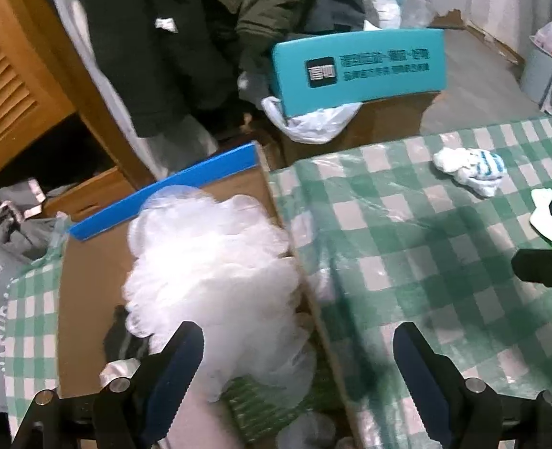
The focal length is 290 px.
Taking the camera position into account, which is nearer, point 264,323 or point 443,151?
point 264,323

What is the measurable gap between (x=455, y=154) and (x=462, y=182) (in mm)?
37

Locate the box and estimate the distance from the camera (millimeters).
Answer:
(306, 446), 162 millimeters

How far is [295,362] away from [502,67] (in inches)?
67.34

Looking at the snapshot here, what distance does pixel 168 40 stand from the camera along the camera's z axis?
1.406 feet

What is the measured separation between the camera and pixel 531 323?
0.695ft

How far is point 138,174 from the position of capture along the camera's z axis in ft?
2.50

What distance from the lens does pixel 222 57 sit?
484 millimetres

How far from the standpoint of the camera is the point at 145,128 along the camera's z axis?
0.50 meters

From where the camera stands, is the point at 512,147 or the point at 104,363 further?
the point at 512,147

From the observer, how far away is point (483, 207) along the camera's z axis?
0.29 meters

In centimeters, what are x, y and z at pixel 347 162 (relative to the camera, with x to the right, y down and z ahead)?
(8.4, -7.4, 33.6)

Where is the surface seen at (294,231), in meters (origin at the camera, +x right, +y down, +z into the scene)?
(0.020, 0.007, 0.312)

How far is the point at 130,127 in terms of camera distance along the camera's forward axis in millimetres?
572

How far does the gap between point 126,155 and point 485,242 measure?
2.631 ft

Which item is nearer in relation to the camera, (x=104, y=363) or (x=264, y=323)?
(x=264, y=323)

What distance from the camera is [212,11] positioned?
1.423ft

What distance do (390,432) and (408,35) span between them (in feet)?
1.94

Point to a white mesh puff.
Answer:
(213,273)
